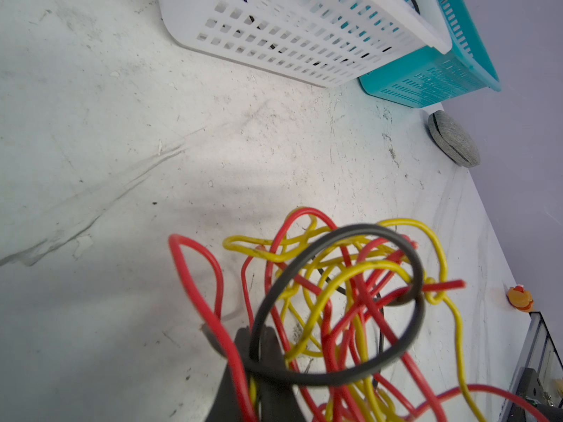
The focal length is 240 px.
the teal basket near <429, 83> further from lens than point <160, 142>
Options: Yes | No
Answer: Yes
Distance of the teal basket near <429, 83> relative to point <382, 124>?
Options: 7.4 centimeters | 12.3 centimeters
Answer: 7.4 centimeters
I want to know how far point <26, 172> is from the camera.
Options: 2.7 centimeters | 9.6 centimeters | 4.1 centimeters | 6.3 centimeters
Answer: 9.6 centimeters
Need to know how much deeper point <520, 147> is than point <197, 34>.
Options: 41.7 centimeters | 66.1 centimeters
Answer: 41.7 centimeters
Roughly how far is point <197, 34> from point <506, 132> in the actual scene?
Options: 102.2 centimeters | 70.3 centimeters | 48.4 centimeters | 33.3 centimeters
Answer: 70.3 centimeters
